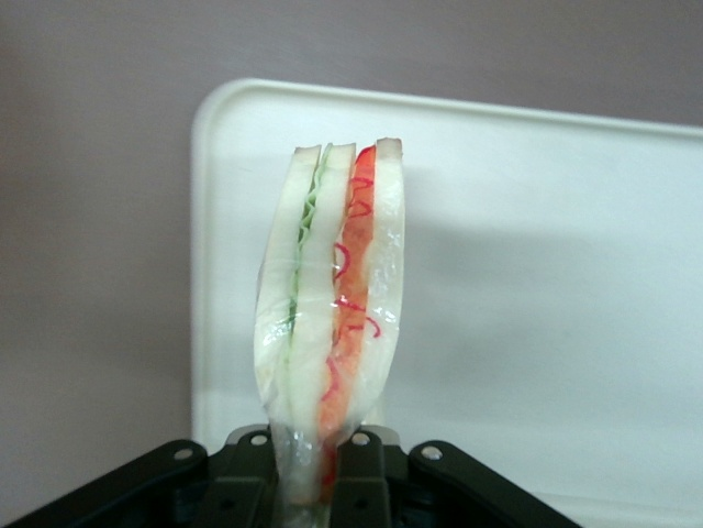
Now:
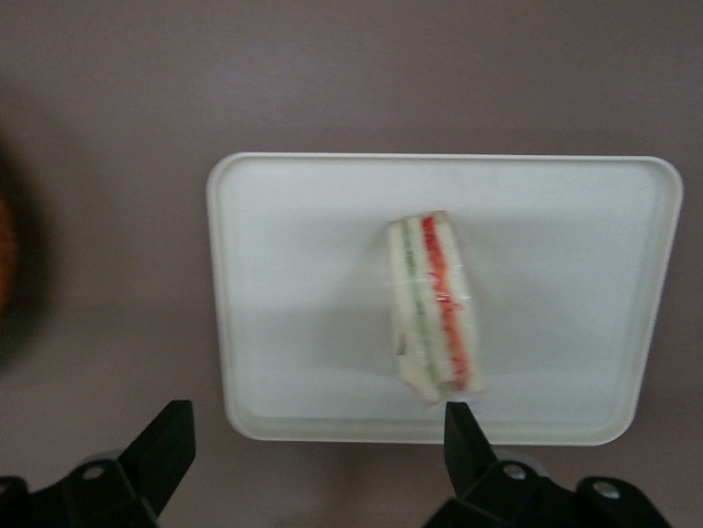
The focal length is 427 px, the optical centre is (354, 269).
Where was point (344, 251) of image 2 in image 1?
hidden
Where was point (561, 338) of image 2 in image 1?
[670, 392]
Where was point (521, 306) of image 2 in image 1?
[621, 343]
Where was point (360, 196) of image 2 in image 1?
[417, 165]
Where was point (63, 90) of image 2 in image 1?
out of view
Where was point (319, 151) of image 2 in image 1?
[364, 92]
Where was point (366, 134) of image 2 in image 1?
[436, 74]
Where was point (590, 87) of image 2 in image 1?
out of view
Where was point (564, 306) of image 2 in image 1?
[681, 349]
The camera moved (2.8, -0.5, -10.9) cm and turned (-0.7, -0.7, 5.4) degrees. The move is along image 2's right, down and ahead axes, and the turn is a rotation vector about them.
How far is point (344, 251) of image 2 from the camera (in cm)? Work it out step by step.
Match in image 1: hidden, so can't triangulate
Estimated depth ~ 36.4 cm
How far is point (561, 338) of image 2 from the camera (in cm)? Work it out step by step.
Match in image 1: (670, 392)
Lens distortion: small
Without the rotation = (670, 392) rotated by (0.7, 0.7, -5.4) degrees = (687, 357)
Shift in x = 687 - 561 = 126 px
Pixels from centre = 687 - 354 = 333 px
Depth = (focal length * move right - pixels from centre * move ahead) / shift = (427 * 2.8 - 333 * (-10.9)) / 126 = (1195.6 - (-3629.7)) / 126 = 4825.3 / 126 = 38.3 cm
